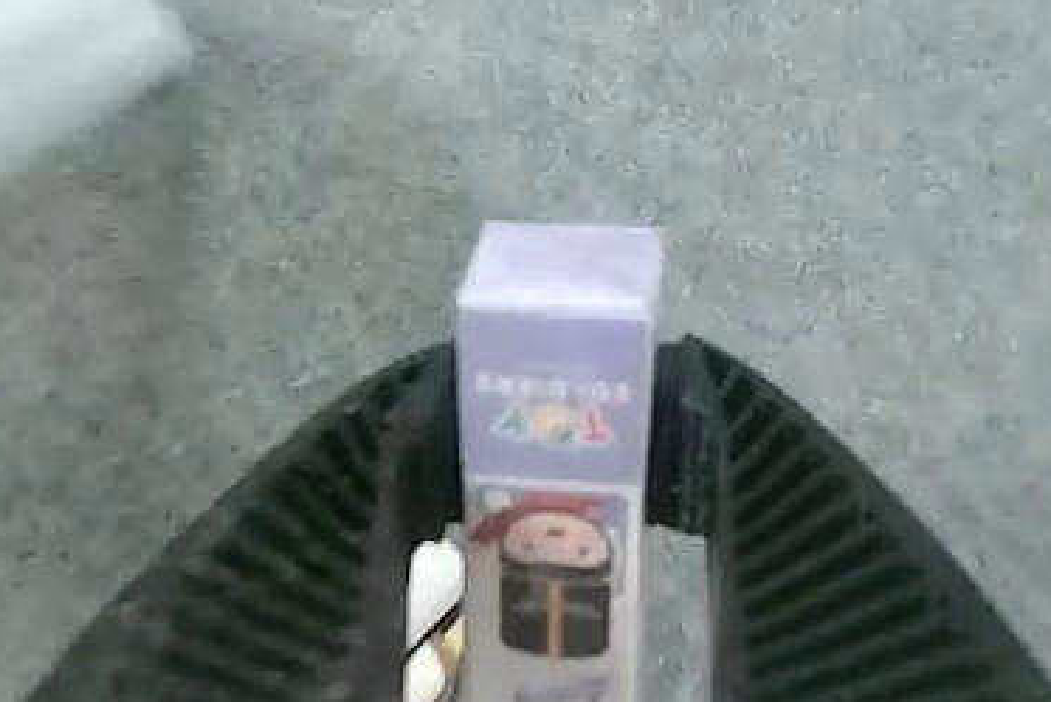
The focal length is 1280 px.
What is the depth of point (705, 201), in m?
0.31
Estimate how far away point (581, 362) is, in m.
0.12
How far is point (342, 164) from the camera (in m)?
0.30
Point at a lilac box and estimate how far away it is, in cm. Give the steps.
Position in the image: (556, 300)
Opposite edges: (467, 525), (638, 534)
Apparent size = sqrt((638 - 467)^2 + (534 - 525)^2) = 171 px
Real size: about 1.7 cm
Depth = focal length * real size / apparent size = 1280 * 1.7 / 171 = 12.7 cm
